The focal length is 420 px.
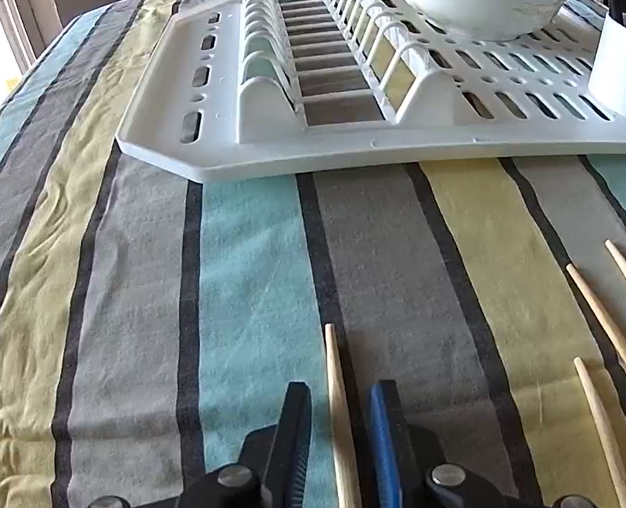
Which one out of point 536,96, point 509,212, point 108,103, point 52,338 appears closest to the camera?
point 52,338

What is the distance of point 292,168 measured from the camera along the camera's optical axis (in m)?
0.18

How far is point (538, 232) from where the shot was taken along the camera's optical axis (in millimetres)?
168

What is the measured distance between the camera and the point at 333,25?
0.990ft

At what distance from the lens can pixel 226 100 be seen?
0.744 ft

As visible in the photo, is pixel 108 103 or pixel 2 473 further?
pixel 108 103

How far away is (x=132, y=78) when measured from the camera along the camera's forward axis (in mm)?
283

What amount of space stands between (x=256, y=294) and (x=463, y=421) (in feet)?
0.28

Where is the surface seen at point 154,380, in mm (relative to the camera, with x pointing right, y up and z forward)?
(-56, -43, 136)

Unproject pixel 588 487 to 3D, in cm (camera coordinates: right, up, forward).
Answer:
(9.0, -7.5, 10.1)

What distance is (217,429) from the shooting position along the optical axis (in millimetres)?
125

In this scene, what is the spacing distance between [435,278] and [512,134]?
4.01 inches

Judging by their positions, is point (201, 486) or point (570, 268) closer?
point (201, 486)

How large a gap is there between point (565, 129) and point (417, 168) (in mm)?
97

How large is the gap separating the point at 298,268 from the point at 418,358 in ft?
0.19

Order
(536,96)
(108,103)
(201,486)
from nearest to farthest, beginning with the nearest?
1. (201,486)
2. (536,96)
3. (108,103)

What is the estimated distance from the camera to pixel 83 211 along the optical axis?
0.19 meters

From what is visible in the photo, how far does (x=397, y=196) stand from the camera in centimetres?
18.4

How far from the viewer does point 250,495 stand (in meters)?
0.07

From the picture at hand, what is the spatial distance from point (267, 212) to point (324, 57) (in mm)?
141

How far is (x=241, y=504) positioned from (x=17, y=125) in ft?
1.10

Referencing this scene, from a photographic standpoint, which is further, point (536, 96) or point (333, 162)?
point (536, 96)

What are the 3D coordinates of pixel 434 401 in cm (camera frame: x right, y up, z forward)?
(3.9, -4.7, 12.6)
